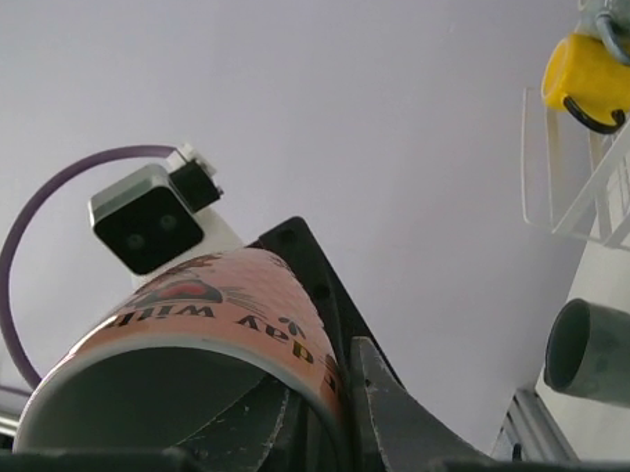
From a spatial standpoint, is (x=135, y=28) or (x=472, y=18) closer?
(x=472, y=18)

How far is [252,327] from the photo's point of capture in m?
0.107

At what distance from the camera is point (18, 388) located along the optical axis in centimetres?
94.1

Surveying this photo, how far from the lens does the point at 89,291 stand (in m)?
0.884

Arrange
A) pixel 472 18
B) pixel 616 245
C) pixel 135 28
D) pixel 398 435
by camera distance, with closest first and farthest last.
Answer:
pixel 398 435
pixel 616 245
pixel 472 18
pixel 135 28

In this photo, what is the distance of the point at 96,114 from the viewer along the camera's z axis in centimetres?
84.4

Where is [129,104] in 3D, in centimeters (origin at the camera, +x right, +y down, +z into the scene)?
(-27.5, -19.4, 83.5)

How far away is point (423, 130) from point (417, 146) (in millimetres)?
23

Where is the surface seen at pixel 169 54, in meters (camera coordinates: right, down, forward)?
(-0.209, -0.261, 0.814)

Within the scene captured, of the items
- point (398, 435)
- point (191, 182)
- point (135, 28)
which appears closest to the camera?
point (398, 435)

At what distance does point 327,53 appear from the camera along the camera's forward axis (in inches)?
30.84

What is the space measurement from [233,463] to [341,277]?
0.773 metres

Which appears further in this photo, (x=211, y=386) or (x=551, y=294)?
(x=551, y=294)

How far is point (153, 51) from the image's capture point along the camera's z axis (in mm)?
817

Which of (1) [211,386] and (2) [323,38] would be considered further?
(2) [323,38]

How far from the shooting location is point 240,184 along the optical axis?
2.731ft

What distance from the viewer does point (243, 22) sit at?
792mm

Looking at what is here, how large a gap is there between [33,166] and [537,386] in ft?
2.747

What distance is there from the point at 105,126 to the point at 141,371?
0.794 meters

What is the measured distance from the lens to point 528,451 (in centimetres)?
70.3

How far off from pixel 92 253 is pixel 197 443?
86.2 cm

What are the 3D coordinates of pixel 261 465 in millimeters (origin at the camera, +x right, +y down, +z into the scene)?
(-7, 28, 64)

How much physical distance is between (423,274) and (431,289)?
27mm
